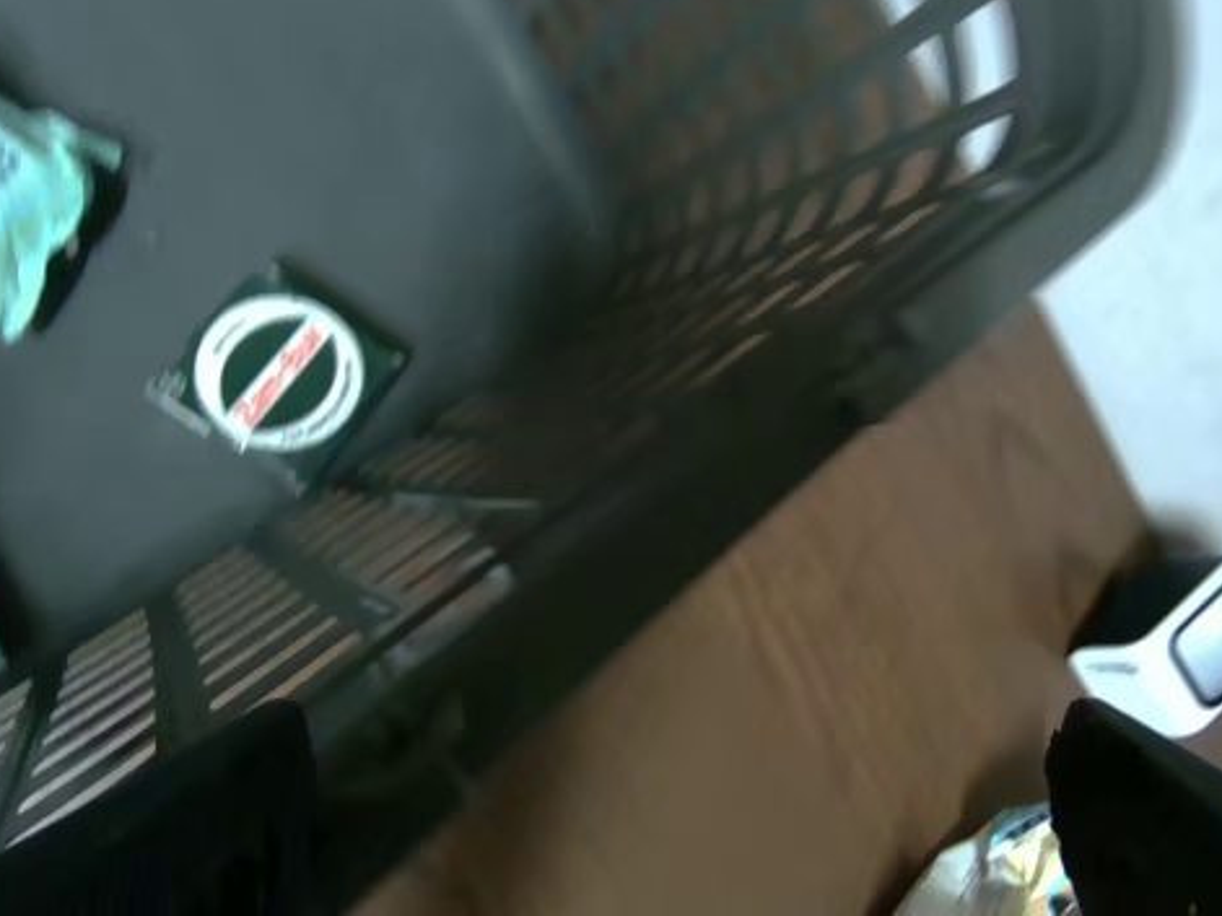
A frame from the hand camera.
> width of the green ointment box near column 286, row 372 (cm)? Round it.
To fit around the green ointment box near column 286, row 372, the fingers should spread 6 centimetres.
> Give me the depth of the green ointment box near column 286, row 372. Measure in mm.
Seen from the camera, the green ointment box near column 286, row 372 lies at a depth of 304 millimetres.
